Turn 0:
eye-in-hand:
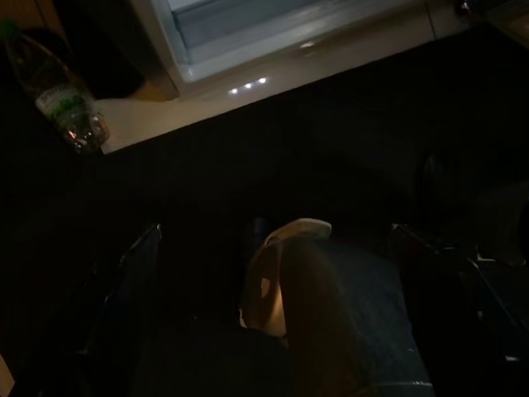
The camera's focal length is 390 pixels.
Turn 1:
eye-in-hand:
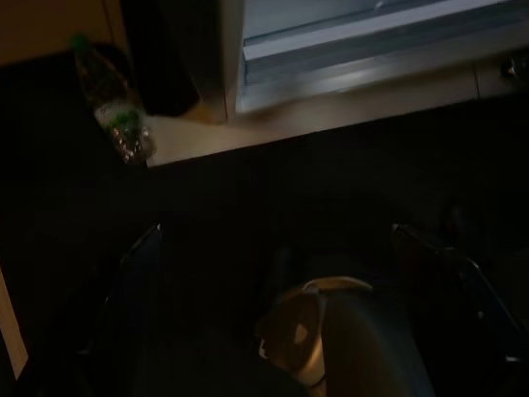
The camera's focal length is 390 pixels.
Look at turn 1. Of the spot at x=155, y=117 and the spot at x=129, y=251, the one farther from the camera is the spot at x=155, y=117.
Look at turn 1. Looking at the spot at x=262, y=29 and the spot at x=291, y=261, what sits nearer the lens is the spot at x=262, y=29.
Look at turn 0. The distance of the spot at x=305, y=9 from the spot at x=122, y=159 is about 364 millimeters.
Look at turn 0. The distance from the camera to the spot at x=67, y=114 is 553 millimeters.
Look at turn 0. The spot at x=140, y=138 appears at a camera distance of 633 millimeters.
